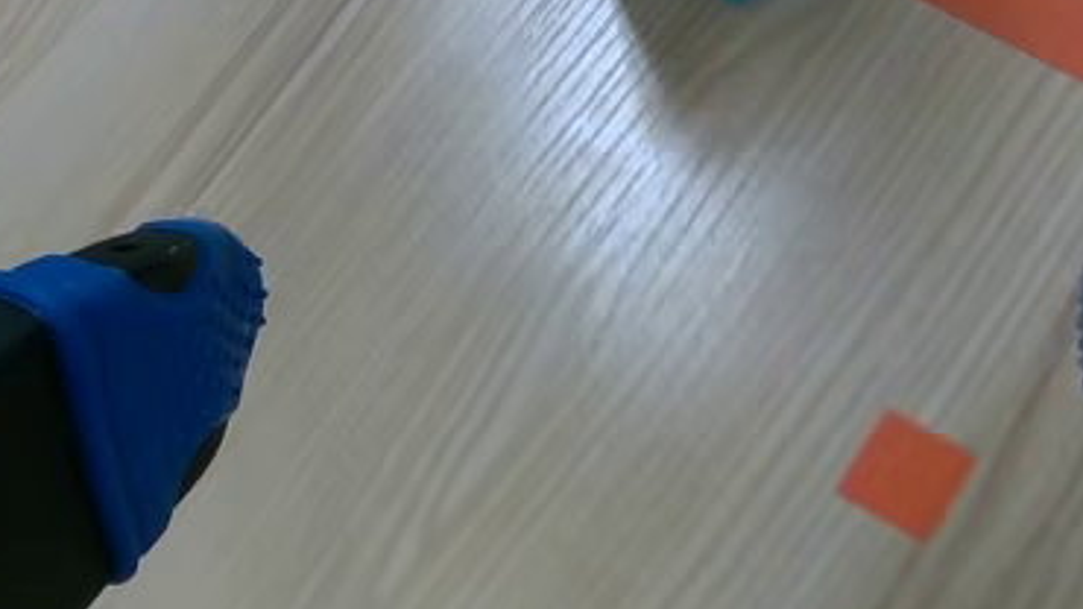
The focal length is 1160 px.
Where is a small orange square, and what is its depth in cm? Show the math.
Location: (905, 478)
Endpoints: (883, 520), (932, 430)
Apparent size = sqrt((932 - 883)^2 + (520 - 430)^2) = 102 px
Actual size ≈ 2.0 cm
Depth = focal length * actual size / apparent size = 1160 * 2.0 / 102 = 22.7 cm
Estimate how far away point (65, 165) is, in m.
0.297
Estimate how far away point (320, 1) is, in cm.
29.5
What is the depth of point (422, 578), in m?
0.240
